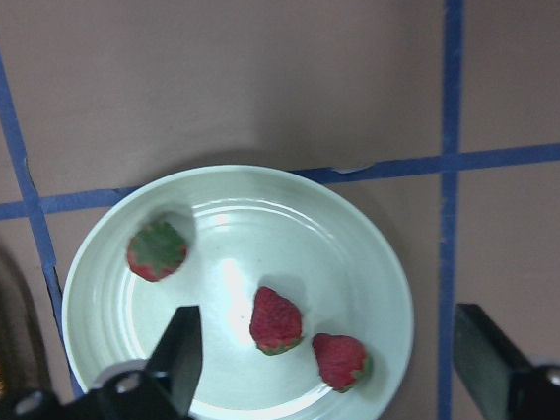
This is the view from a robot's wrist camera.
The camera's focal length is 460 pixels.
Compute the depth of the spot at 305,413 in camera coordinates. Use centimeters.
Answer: 30.5
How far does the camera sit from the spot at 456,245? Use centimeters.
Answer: 27.8
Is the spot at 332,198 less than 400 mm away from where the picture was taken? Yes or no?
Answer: yes
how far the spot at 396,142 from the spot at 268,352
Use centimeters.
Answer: 14.4
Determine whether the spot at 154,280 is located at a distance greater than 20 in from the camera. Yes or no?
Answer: no
